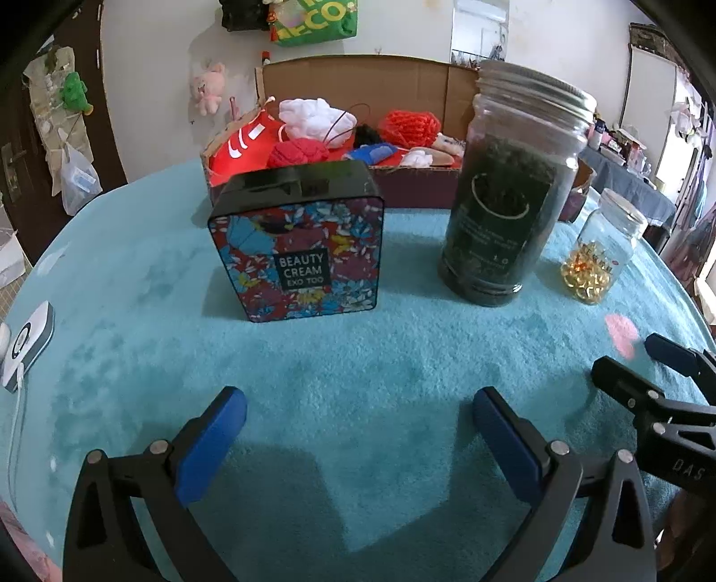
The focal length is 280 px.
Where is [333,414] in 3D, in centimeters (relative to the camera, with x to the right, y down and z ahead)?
(-1.0, 4.3, 10.7)

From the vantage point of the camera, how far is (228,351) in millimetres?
125

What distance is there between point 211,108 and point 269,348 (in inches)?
50.28

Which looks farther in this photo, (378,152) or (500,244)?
(378,152)

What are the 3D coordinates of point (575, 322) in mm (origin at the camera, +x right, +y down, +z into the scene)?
(143, 7, 139)

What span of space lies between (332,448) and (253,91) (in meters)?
1.36

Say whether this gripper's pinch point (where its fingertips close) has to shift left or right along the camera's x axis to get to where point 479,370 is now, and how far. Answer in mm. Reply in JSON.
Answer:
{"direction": "right", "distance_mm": 58}

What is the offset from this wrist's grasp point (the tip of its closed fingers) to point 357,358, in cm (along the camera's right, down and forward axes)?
(0.0, -1.3, -0.6)

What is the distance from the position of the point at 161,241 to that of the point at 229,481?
210mm

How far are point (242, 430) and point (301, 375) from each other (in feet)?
0.12

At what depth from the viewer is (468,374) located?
0.12m

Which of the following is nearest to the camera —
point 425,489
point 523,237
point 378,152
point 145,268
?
point 425,489

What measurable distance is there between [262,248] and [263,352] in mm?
51

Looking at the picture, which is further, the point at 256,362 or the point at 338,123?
the point at 338,123

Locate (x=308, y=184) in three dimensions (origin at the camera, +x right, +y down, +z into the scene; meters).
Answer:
(-0.020, -0.050, 0.100)

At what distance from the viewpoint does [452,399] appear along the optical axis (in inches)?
4.39

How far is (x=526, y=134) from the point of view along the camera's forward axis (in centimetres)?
7.6

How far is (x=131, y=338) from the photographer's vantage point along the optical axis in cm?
12.6

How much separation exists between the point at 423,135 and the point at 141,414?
0.40m

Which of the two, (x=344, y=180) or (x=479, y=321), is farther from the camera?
(x=479, y=321)

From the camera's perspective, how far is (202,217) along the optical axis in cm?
21.4

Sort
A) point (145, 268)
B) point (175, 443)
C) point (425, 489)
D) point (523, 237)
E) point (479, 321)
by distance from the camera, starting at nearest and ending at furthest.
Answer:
point (175, 443) < point (425, 489) < point (523, 237) < point (479, 321) < point (145, 268)

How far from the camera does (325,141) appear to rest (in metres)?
0.29

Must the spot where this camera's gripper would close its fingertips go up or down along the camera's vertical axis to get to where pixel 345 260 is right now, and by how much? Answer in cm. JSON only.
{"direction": "up", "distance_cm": 5.6}

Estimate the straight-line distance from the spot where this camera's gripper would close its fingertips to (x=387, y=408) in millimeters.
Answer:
25

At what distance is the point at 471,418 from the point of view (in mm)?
105

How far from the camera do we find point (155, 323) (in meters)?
0.13
